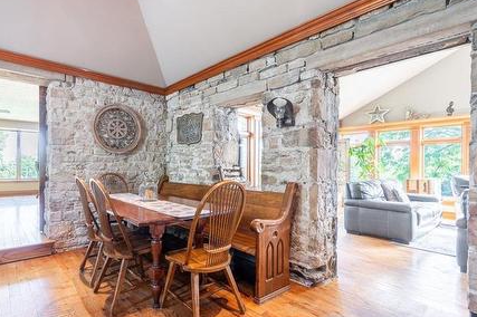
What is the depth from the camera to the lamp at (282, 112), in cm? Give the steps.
Opposite edges: (280, 97), (280, 127)
Physical span across the line of sight ≈ 30.0 cm
Apparent span = 127 - 97 = 30 px
Focal length ≈ 240 px
Depth = focal length * physical span / apparent span = 240 * 30.0 / 30 = 240.0 cm
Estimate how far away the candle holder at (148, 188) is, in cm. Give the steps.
Opposite edges: (147, 174), (147, 201)
Physical span across the line of sight ≈ 30.0 cm
Apparent span = 201 - 174 = 27 px
Depth = focal length * physical span / apparent span = 240 * 30.0 / 27 = 266.7 cm
